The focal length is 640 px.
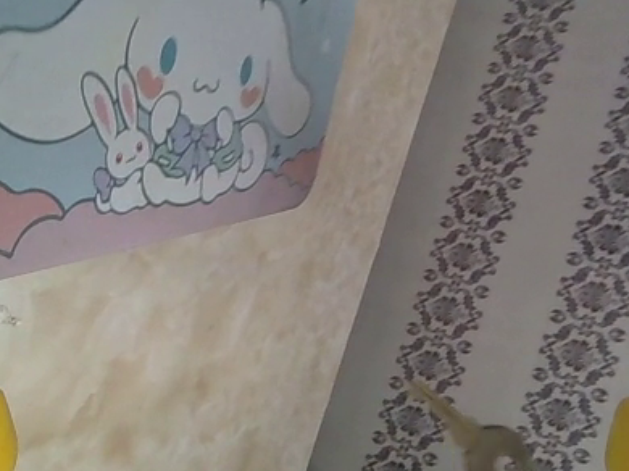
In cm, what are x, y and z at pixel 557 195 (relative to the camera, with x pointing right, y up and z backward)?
(25.0, 4.1, -65.6)

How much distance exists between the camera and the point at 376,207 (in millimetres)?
585

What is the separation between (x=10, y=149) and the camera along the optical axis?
10.9 cm

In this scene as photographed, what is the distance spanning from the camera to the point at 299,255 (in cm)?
44.9

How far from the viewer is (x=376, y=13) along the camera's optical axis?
1.467 feet

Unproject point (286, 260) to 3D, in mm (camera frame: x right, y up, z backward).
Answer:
(-19, -16, -429)

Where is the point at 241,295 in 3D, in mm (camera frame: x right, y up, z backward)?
(-44, -36, -385)

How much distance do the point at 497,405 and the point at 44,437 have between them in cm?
49.6

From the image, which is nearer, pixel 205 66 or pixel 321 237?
pixel 205 66

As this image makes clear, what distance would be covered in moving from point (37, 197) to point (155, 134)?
1.36 inches

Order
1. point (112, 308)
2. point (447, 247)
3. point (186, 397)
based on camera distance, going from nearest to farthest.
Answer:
point (112, 308) → point (186, 397) → point (447, 247)

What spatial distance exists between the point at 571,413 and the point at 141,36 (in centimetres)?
61.1

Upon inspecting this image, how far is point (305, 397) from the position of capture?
21.95 inches

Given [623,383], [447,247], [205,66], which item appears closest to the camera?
[205,66]

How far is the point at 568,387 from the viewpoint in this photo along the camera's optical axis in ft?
2.068

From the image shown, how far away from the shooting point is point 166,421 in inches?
13.60

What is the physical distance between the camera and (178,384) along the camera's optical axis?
34.5cm

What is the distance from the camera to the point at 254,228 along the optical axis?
0.374 metres

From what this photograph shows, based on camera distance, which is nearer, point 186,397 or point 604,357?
point 186,397

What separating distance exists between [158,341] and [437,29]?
1.397ft

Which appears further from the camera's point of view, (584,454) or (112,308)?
(584,454)

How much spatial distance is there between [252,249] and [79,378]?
138 mm
